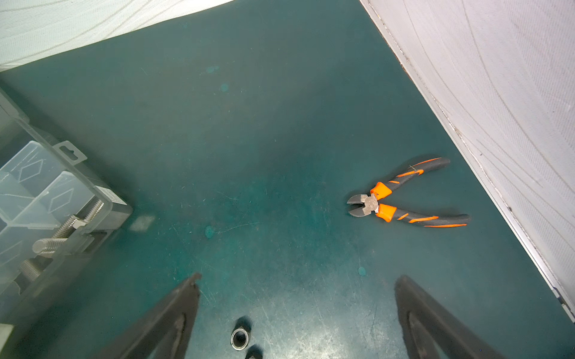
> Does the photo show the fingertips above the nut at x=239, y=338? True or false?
true
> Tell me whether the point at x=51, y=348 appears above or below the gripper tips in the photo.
below
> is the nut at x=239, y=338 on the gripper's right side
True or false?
false
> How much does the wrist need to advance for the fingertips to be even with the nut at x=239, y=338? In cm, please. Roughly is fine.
7
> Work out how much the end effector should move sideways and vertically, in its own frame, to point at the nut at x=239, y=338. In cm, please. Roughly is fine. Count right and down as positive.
-7, 19
